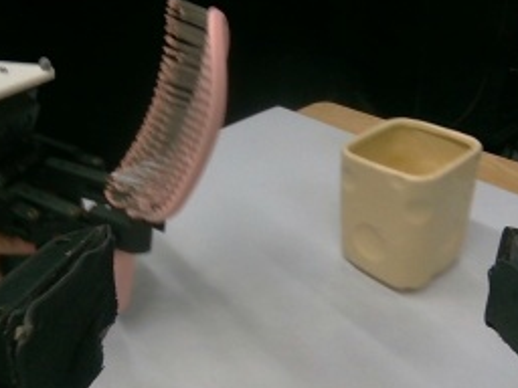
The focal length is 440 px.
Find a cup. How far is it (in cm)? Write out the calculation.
Location: (409, 160)
Edge pixels: (387, 284), (417, 119)
Apparent size = √((417 − 387)² + (284 − 119)²) = 168 px
Physical size ≈ 13.5 cm
Depth = focal length × physical size / apparent size = 440 × 13.5 / 168 = 35.4 cm
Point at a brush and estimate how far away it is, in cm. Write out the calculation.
Location: (154, 178)
Edge pixels: (142, 219), (213, 8)
Apparent size = √((213 − 142)² + (219 − 8)²) = 223 px
Physical size ≈ 11.6 cm
Depth = focal length × physical size / apparent size = 440 × 11.6 / 223 = 22.9 cm
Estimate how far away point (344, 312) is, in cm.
34.4
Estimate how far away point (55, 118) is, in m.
1.188
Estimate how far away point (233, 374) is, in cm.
31.0
